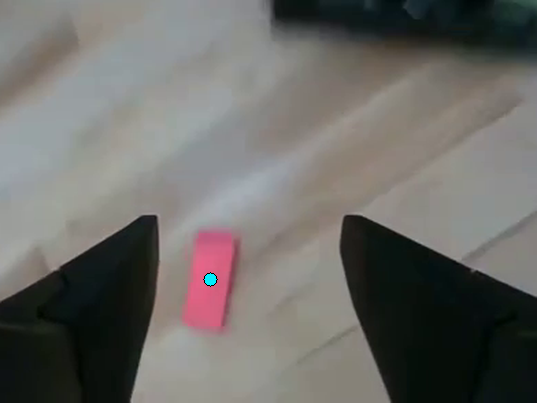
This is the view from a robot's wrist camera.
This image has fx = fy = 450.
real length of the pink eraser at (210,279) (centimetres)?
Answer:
5.0 centimetres
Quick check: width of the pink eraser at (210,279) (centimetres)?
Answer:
2.2 centimetres
